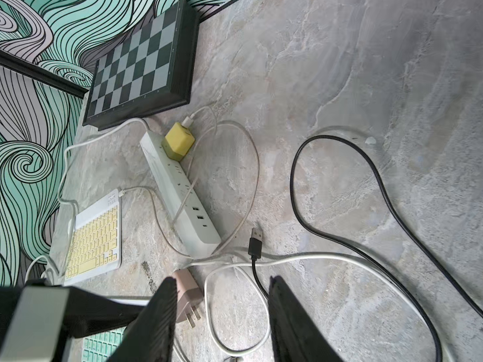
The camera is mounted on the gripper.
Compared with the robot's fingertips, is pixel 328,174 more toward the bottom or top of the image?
top
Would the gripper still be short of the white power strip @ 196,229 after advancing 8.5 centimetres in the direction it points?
yes
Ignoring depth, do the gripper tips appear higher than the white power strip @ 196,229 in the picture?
no
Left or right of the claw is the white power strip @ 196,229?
left
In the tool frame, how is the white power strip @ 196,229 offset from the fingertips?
2.8 centimetres left, 9.8 centimetres down, 14.1 centimetres forward
